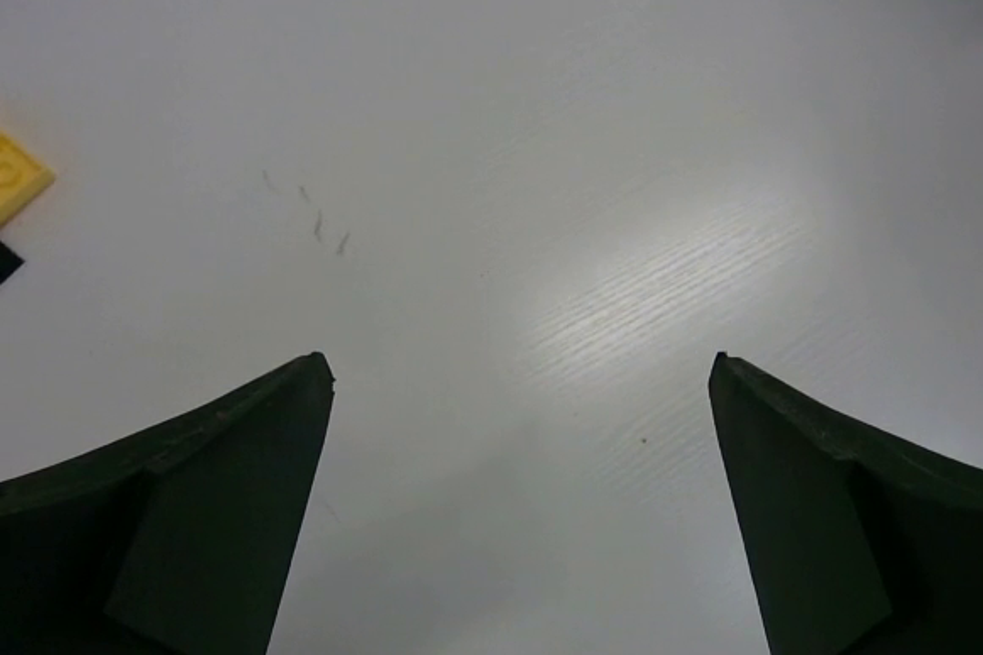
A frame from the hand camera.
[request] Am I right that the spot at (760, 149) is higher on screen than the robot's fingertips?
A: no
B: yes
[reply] B
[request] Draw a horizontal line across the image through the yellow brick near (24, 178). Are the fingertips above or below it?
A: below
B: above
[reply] A
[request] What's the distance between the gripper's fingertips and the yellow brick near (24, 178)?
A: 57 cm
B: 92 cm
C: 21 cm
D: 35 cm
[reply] D
